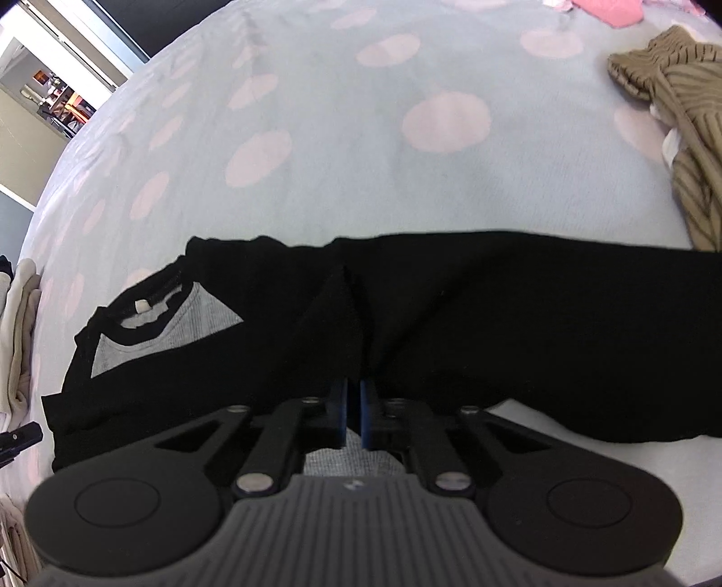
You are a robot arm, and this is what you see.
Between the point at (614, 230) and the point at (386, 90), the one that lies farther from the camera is the point at (386, 90).
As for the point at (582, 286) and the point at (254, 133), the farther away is the point at (254, 133).
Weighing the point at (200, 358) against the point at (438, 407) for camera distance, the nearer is the point at (438, 407).
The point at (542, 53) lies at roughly 224 mm from the camera.
